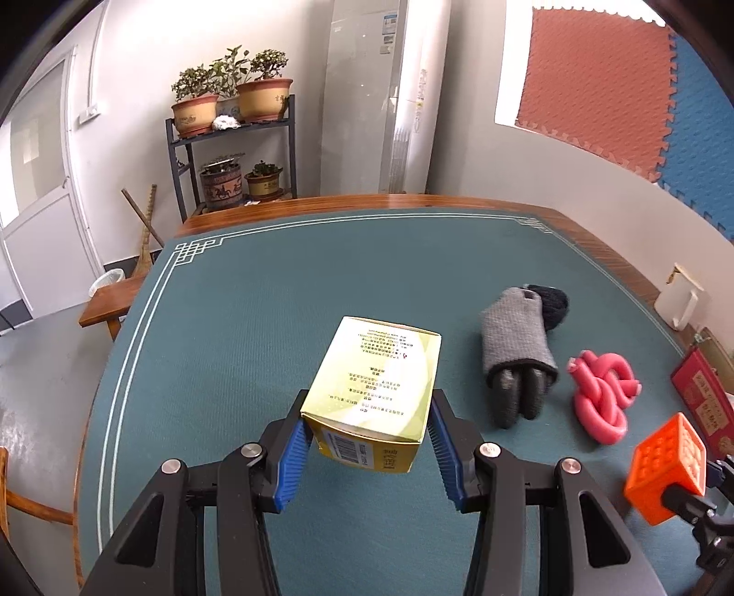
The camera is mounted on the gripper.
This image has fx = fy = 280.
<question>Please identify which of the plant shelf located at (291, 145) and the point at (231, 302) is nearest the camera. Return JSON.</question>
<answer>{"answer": "point at (231, 302)"}</answer>
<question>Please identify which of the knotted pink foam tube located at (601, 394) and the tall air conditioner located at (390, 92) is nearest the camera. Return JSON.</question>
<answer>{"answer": "knotted pink foam tube"}</answer>
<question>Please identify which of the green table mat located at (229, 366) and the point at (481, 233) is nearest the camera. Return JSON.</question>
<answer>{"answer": "green table mat located at (229, 366)"}</answer>
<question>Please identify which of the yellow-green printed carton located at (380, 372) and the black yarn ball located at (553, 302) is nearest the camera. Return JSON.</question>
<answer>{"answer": "yellow-green printed carton"}</answer>
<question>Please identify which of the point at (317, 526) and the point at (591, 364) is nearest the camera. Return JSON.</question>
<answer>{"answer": "point at (317, 526)"}</answer>
